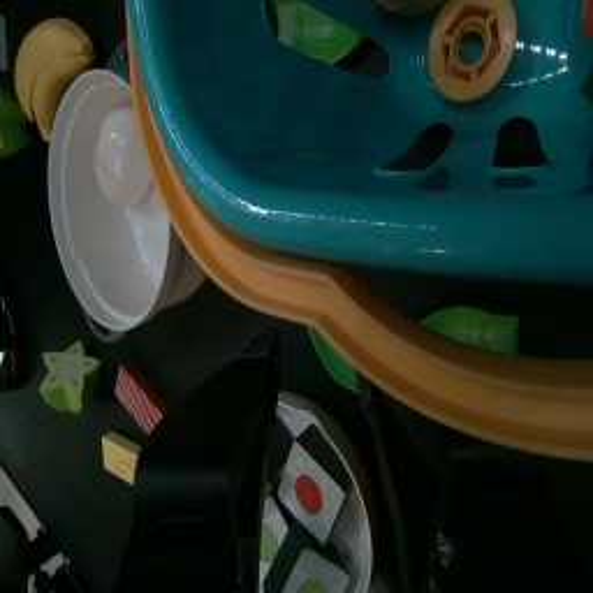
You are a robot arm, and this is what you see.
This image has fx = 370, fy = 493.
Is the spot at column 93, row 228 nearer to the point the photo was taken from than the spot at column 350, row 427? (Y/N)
N
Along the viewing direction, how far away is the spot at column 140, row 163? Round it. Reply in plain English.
0.23 m from the camera.
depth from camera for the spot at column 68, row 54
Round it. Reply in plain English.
About 0.26 m.
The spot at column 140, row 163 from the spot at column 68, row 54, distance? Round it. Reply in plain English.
The distance is about 0.10 m.
